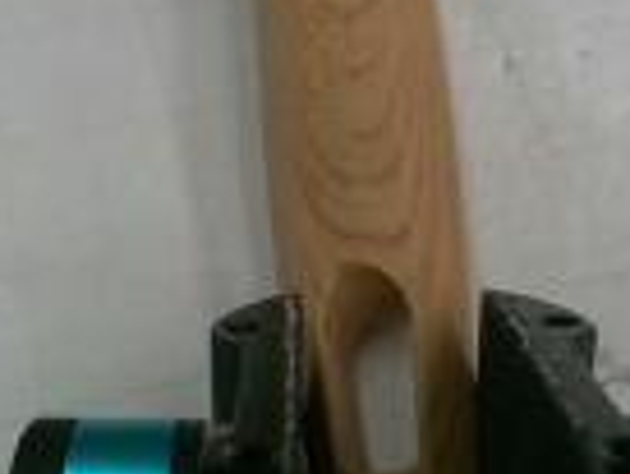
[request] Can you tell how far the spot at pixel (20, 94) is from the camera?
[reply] Approximately 14.0 centimeters.
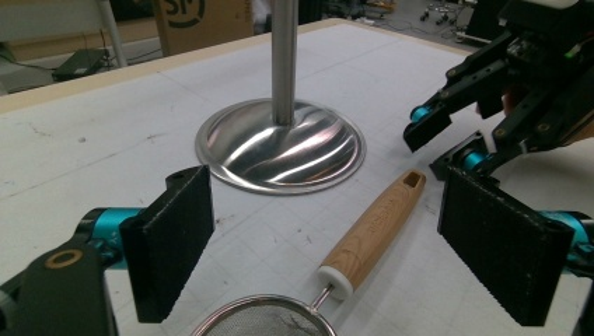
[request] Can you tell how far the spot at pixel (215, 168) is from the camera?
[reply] Approximately 23.3 centimeters.
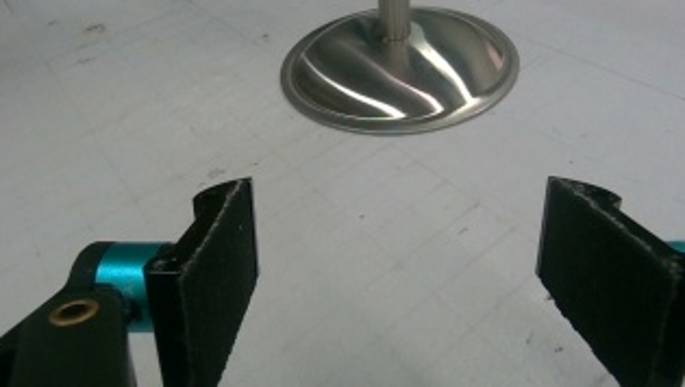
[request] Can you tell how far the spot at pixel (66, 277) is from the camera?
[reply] Approximately 21.1 centimeters.
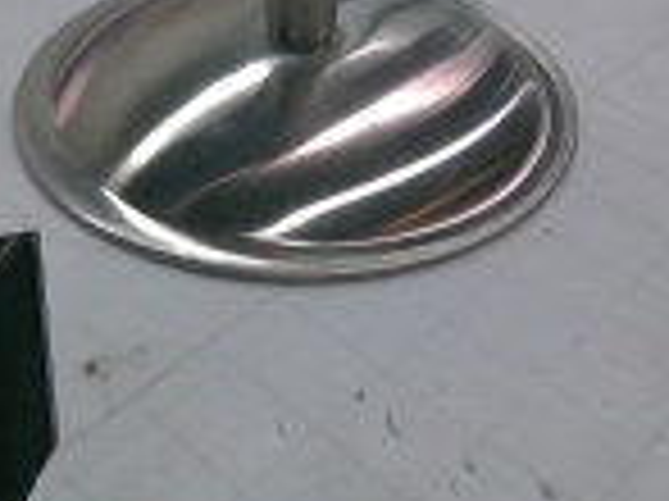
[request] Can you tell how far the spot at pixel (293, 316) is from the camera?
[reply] Approximately 20.8 centimeters.
